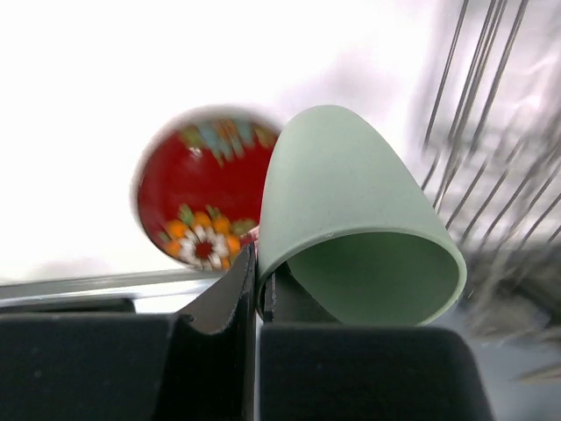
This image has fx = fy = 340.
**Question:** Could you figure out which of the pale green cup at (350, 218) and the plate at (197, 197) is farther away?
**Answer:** The more distant is the plate.

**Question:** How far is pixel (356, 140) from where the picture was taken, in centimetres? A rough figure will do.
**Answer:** I'd estimate 15 centimetres.

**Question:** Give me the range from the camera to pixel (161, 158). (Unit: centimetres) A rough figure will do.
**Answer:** Approximately 30 centimetres.

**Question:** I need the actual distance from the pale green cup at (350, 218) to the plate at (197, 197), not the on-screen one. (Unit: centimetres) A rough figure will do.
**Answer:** approx 24 centimetres

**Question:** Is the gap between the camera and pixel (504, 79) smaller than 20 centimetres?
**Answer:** no

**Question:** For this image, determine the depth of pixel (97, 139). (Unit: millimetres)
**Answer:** I'd estimate 296 millimetres.

